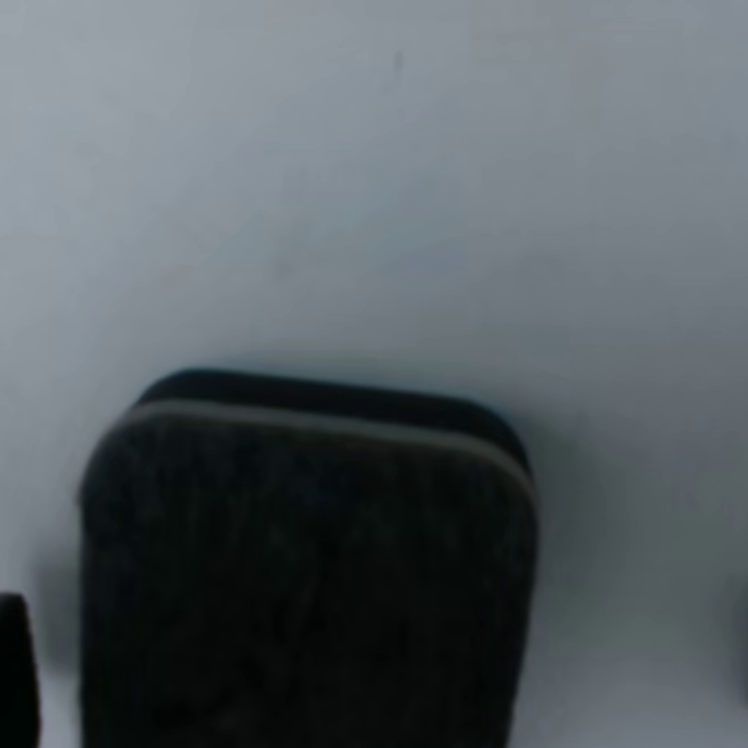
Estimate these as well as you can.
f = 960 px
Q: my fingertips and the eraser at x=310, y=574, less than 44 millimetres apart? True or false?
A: true
